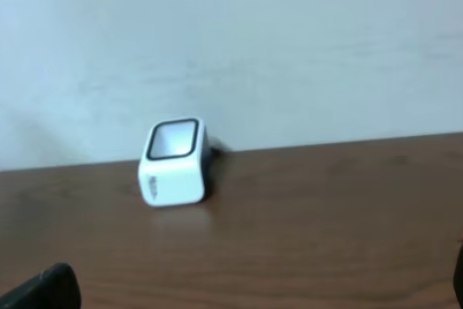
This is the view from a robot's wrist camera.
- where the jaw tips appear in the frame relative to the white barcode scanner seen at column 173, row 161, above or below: below
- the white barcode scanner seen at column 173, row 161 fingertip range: 42 cm
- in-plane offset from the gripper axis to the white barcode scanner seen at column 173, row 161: left by 11 cm, down by 15 cm
